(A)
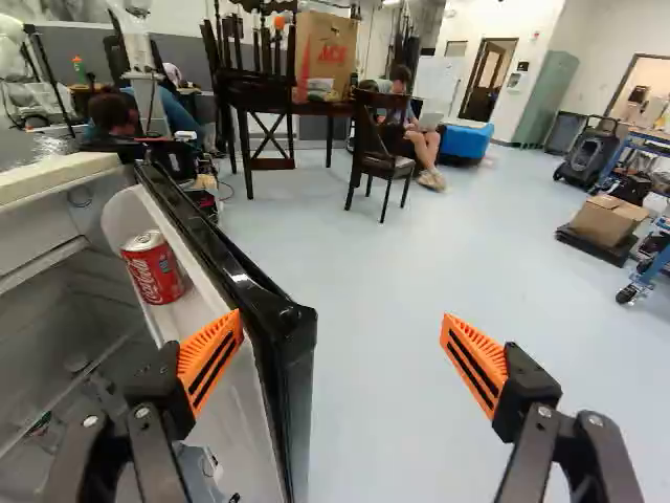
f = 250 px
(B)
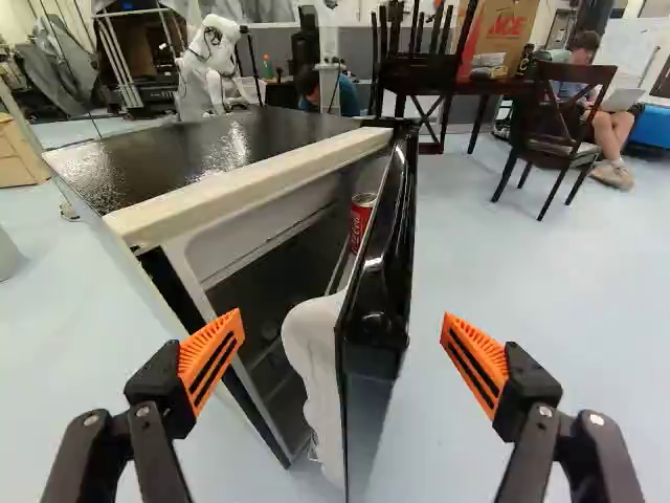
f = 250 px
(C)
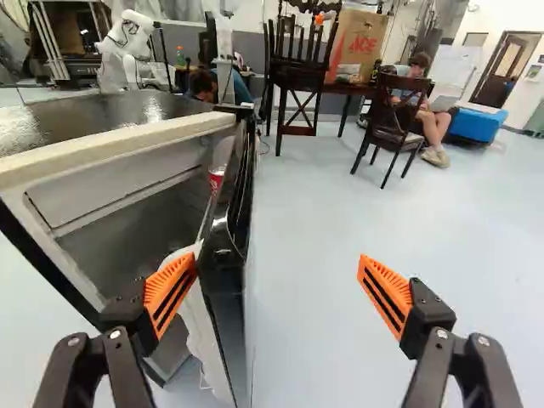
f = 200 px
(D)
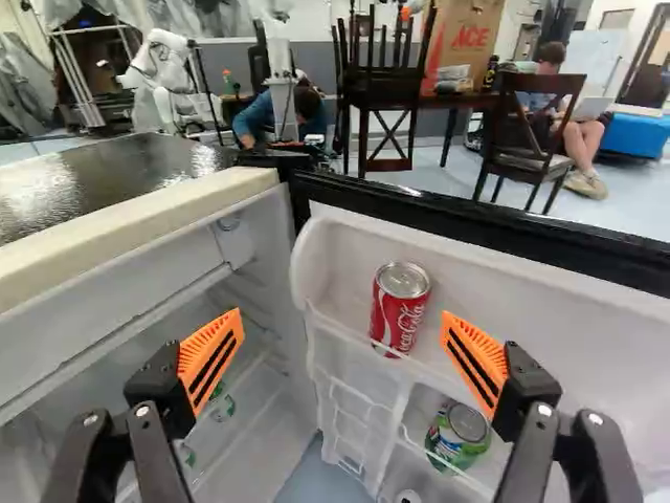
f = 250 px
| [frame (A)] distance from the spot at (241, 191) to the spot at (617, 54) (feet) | 25.7 |
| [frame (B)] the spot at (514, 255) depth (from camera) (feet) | 4.8 |
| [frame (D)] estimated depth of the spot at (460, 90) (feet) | 6.0 |
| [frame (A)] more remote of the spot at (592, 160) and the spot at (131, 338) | spot at (592, 160) |
